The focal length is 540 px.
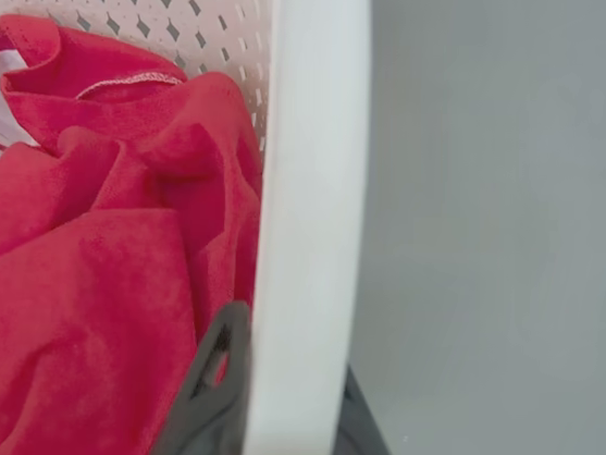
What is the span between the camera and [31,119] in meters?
0.166

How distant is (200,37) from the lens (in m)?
0.174

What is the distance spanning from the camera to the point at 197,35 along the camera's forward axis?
0.567 ft

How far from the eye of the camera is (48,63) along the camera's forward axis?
17.7 centimetres
